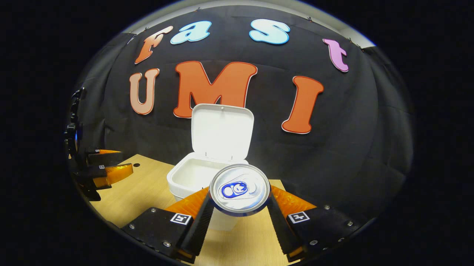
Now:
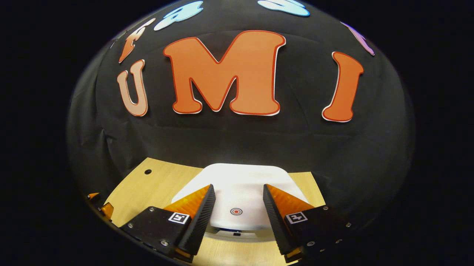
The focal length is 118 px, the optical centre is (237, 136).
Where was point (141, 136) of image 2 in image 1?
[138, 132]
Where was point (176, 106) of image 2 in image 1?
[176, 111]
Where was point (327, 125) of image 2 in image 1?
[287, 136]
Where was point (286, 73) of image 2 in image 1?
[255, 95]
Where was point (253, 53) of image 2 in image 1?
[234, 80]
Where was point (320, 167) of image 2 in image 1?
[288, 175]
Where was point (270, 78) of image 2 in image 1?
[243, 98]
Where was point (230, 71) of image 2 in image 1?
[217, 91]
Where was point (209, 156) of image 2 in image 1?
hidden
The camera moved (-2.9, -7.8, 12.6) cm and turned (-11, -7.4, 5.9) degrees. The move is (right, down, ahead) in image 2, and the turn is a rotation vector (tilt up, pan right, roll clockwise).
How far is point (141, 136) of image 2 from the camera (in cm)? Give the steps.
Same point in image 1: (138, 132)
Lens distortion: too large to triangulate
Depth: about 48.9 cm
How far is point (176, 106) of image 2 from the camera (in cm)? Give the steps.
Same point in image 1: (176, 111)
Lens distortion: too large to triangulate
Depth: about 33.6 cm
